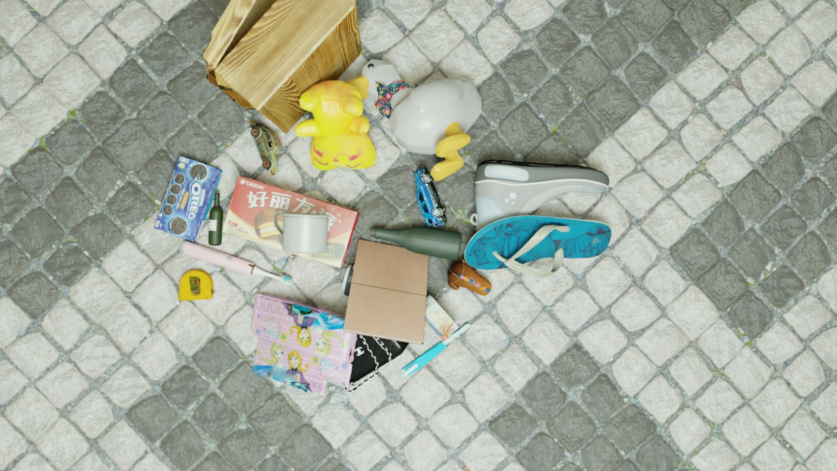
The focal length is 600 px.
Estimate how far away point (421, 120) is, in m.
1.050
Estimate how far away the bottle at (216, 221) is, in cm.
116.1
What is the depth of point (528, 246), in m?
1.099
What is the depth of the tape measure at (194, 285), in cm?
116.0
